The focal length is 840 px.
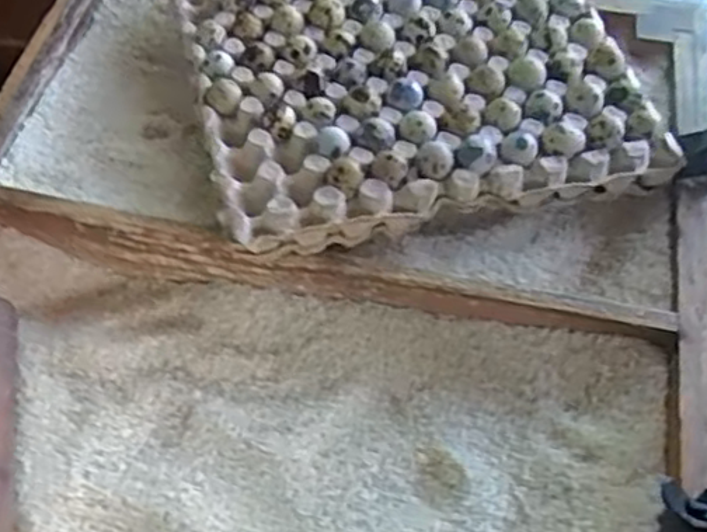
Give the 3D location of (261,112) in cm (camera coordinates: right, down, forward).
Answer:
(-6.4, -10.6, 57.6)

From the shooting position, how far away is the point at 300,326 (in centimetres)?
58.2

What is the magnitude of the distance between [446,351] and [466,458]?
0.229 ft

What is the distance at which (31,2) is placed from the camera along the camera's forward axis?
0.829 m

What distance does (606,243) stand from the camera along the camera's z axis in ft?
1.984

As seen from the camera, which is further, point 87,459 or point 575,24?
point 575,24

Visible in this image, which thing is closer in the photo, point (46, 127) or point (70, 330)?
point (70, 330)

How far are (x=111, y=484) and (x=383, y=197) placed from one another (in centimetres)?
24.9

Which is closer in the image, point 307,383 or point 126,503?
point 126,503

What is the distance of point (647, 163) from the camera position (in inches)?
23.01

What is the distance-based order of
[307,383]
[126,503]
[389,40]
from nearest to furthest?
[126,503]
[307,383]
[389,40]

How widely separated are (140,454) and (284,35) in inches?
12.39

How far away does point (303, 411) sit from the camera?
21.72 inches

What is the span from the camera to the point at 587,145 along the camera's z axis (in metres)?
0.579

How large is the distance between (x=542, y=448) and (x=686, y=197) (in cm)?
20.0

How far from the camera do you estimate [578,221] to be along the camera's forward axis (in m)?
0.615

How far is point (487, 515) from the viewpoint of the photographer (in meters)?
0.517

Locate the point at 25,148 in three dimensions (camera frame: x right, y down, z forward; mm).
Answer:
(-246, -89, 607)

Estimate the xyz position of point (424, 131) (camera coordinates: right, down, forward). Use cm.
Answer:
(4.6, -9.0, 56.6)

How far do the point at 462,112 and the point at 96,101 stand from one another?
29.2 cm

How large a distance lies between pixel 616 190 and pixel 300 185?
214mm

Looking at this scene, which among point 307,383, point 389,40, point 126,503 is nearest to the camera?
point 126,503

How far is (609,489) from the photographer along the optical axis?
1.675 ft
